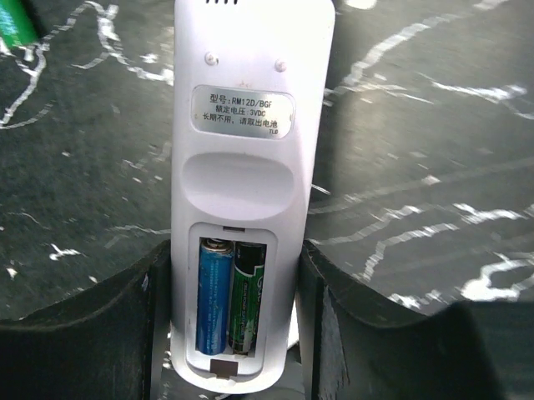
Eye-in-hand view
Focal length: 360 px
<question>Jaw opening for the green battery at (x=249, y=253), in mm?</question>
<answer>10mm</answer>
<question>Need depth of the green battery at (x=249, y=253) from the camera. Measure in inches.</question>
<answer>4.6in</answer>
